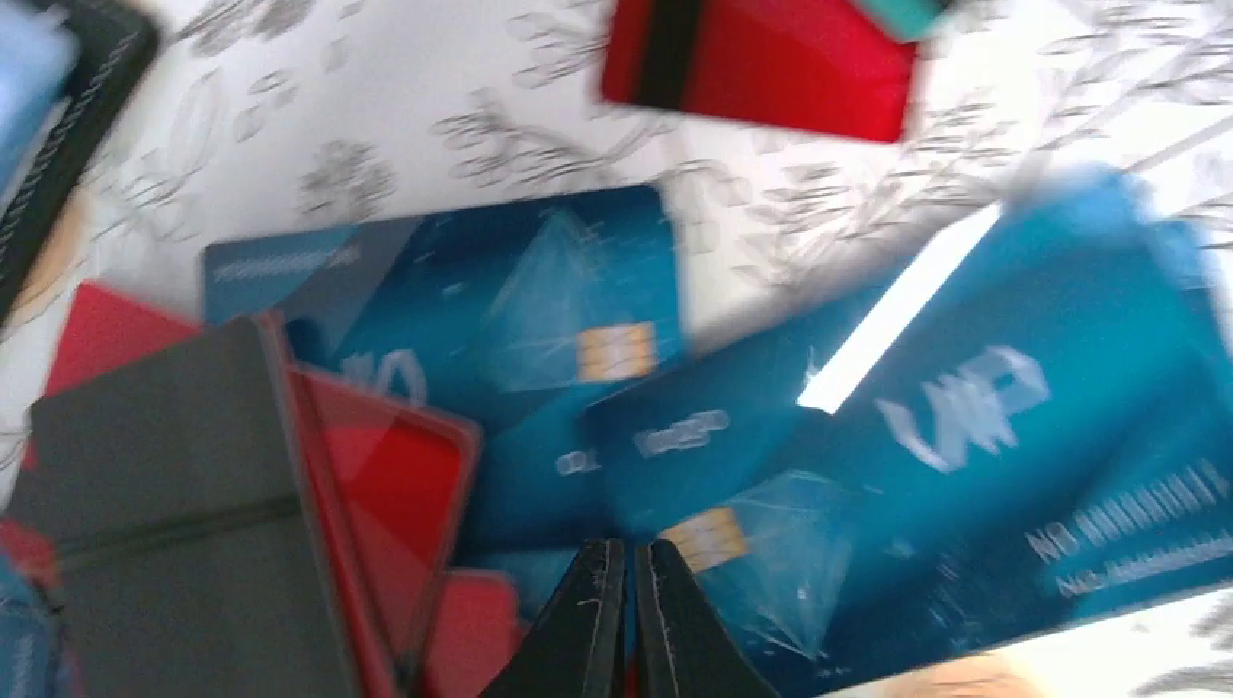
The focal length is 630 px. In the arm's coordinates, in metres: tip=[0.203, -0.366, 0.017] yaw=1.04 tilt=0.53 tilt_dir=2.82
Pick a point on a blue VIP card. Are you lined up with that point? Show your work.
Blue VIP card: at (490, 311)
Where the gripper would land: (633, 569)
Error right in the image ≈ -0.023 m
Error up in the image ≈ 0.041 m
Image right, in the arm's axes = (cos(yaw), sin(yaw)) = (cos(1.04), sin(1.04)) = (0.506, 0.862)
Image up, in the arm's axes = (-sin(yaw), cos(yaw)) = (-0.862, 0.506)
Move = error right * image right + error up * image up = -0.023 * (0.506, 0.862) + 0.041 * (-0.862, 0.506) = (-0.047, 0.001) m
New position = tip + move = (0.203, -0.366) + (-0.047, 0.001) = (0.156, -0.365) m
Length of the move = sqrt((-0.047)^2 + 0.001^2) = 0.047 m
Lined up (within 0.02 m)? 0.047 >= 0.02, so no
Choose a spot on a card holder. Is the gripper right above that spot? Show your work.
Card holder: at (114, 29)
Where the gripper would land: (633, 569)
Error right in the image ≈ -0.098 m
Error up in the image ≈ 0.098 m
Image right, in the arm's axes = (cos(yaw), sin(yaw)) = (cos(1.04), sin(1.04)) = (0.506, 0.862)
Image up, in the arm's axes = (-sin(yaw), cos(yaw)) = (-0.862, 0.506)
Move = error right * image right + error up * image up = -0.098 * (0.506, 0.862) + 0.098 * (-0.862, 0.506) = (-0.134, -0.035) m
New position = tip + move = (0.203, -0.366) + (-0.134, -0.035) = (0.069, -0.401) m
Length of the move = sqrt((-0.134)^2 + (-0.035)^2) = 0.138 m
Lined up (within 0.02 m)? 0.138 >= 0.02, so no
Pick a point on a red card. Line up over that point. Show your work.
Red card: at (790, 64)
Where the gripper would land: (633, 569)
Error right in the image ≈ 0.028 m
Error up in the image ≈ 0.081 m
Image right, in the arm's axes = (cos(yaw), sin(yaw)) = (cos(1.04), sin(1.04)) = (0.506, 0.862)
Image up, in the arm's axes = (-sin(yaw), cos(yaw)) = (-0.862, 0.506)
Move = error right * image right + error up * image up = 0.028 * (0.506, 0.862) + 0.081 * (-0.862, 0.506) = (-0.056, 0.065) m
New position = tip + move = (0.203, -0.366) + (-0.056, 0.065) = (0.147, -0.301) m
Length of the move = sqrt((-0.056)^2 + 0.065^2) = 0.086 m
Lined up before the move (within 0.02 m)? 0.086 >= 0.02, so no
